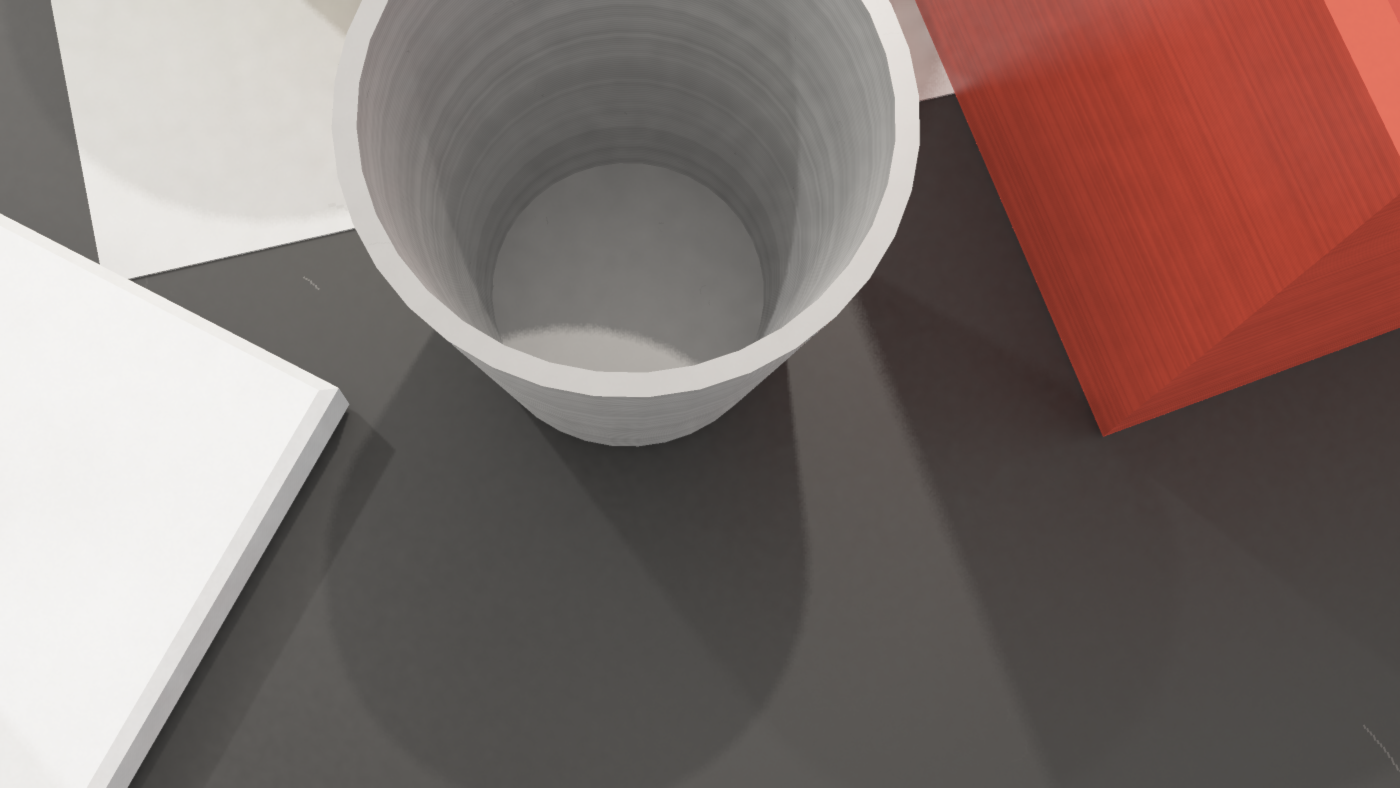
What's the camera's distance to the cup at (626,188)?
1) 11.7in
2) 22.7in
-> 1)
Which is closer to where the photo was taken from, the spot at (1283,450) or the spot at (482,41)?
1) the spot at (1283,450)
2) the spot at (482,41)
-> 2)
Distance of the spot at (1313,140) relative to the cup at (626,188)?
1) 8.6in
2) 5.1in
-> 2)
Compare the depth of the spot at (662,466) and the spot at (1313,140). Which is farther?
1) the spot at (662,466)
2) the spot at (1313,140)
-> 1)
What's the camera depth reading for the spot at (23,538)?
1) 5.2in
2) 10.6in
-> 2)
Find the depth of the spot at (116,550).
1) 18.1in
2) 3.6in
3) 10.6in
4) 6.2in
-> 3)
Where along the depth axis is the spot at (761,213), counting from the camera?
1) 11.3in
2) 19.2in
-> 1)
